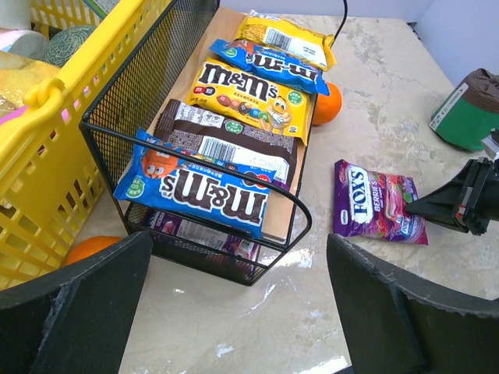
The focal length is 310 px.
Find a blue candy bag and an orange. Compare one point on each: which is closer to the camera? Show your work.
Blue candy bag: pixel (270, 64), depth ≈ 32.7 cm
Orange: pixel (328, 105), depth ≈ 50.8 cm
Comparison: 32.7 < 50.8
Closer: blue candy bag
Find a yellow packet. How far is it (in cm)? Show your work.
Pixel: (263, 104)
Opposite edges: (196, 79), (307, 118)
Size in the image = sqrt((307 - 196)^2 + (118 - 79)^2) = 118 px
Physical size ≈ 12.0 cm
Distance = focal length * physical size / size in the image = 310 * 12.0 / 118 = 31.5 cm
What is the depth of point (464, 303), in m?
0.067
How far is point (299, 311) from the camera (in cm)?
40.2
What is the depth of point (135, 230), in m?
0.329
